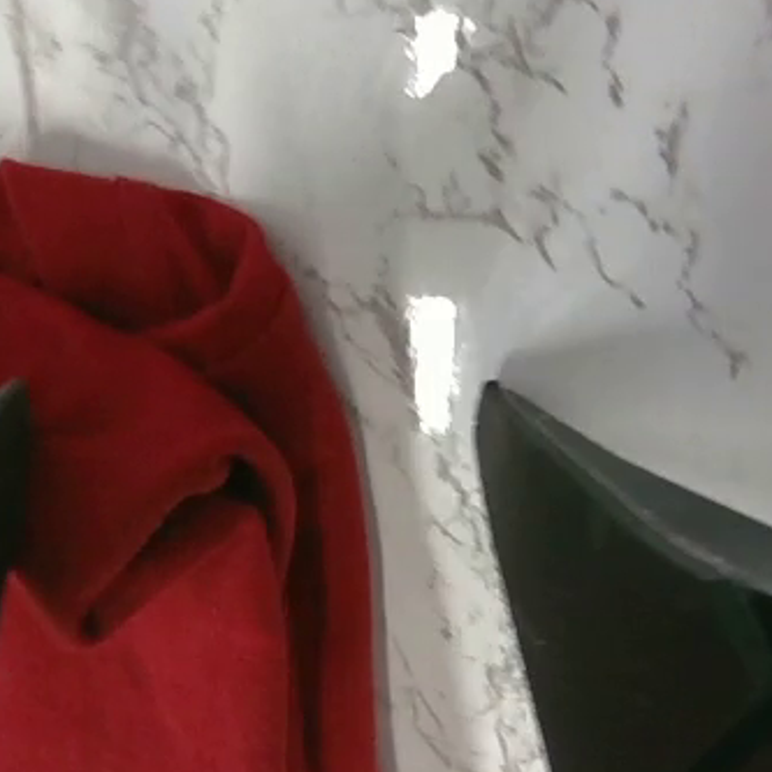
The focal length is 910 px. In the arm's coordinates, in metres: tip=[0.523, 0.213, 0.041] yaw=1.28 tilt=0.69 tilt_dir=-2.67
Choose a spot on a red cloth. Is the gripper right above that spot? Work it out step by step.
Red cloth: pixel (181, 689)
Where the gripper would land: (250, 411)
Offset right in the picture ≈ -0.006 m
Offset up in the picture ≈ -0.052 m
Picture right, in the arm's axes = (cos(yaw), sin(yaw)) = (cos(1.28), sin(1.28)) = (0.287, 0.958)
Picture up, in the arm's axes = (-sin(yaw), cos(yaw)) = (-0.958, 0.287)
Move = offset right × picture right + offset up × picture up = -0.006 × (0.287, 0.958) + (-0.052) × (-0.958, 0.287) = (0.048, -0.021) m
New position = tip + move = (0.523, 0.213) + (0.048, -0.021) = (0.571, 0.192) m
Length of the move = √(0.048² + (-0.021)²) = 0.052 m
Lined up (within 0.02 m)? 0.052 ≥ 0.02, so no
